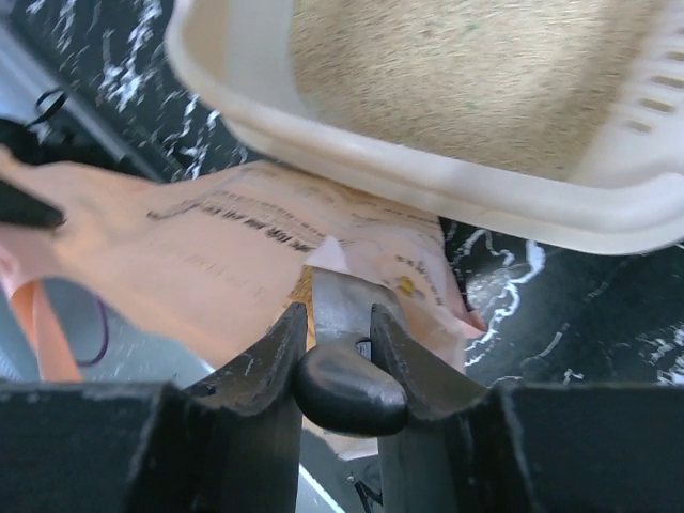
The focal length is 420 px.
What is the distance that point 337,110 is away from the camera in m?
0.379

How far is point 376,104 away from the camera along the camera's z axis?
35.6cm

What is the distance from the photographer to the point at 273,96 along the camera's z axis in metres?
0.378

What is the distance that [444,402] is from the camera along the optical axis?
0.068 m

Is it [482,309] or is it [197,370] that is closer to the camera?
[482,309]

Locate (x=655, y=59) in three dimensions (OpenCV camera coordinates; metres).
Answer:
(0.163, -0.106, 0.218)

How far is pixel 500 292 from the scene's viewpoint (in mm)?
351

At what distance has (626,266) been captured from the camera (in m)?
0.309

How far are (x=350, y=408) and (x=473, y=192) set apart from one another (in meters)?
0.181

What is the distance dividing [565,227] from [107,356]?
0.597 meters

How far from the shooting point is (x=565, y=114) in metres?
0.300

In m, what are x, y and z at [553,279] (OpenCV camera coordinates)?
(0.165, 0.015, 0.332)

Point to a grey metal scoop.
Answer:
[347,310]

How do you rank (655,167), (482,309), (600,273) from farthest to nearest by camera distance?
(482,309) → (600,273) → (655,167)

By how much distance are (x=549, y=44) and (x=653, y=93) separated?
0.099 metres

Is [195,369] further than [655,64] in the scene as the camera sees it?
Yes

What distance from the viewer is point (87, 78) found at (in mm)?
517

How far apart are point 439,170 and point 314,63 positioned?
0.693ft
